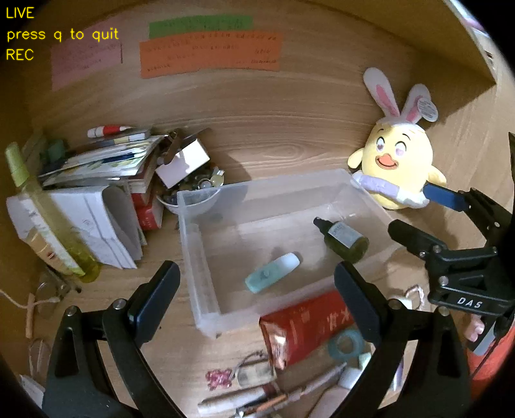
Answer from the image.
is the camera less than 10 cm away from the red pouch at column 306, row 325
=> no
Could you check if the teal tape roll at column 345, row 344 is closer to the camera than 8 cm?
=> no
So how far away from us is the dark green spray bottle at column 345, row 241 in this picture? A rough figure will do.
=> around 23 cm
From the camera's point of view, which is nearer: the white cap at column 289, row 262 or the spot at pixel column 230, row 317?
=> the spot at pixel column 230, row 317
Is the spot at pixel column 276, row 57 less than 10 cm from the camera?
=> no
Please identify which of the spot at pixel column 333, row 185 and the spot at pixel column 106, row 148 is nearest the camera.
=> the spot at pixel column 106, row 148
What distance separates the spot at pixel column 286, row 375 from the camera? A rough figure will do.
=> around 15 cm
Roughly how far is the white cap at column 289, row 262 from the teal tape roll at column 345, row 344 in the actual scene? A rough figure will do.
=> around 13 cm
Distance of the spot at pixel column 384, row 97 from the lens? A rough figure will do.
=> around 28 cm
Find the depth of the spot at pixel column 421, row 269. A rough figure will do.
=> around 24 cm
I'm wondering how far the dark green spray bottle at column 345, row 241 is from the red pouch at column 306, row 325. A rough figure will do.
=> around 12 cm
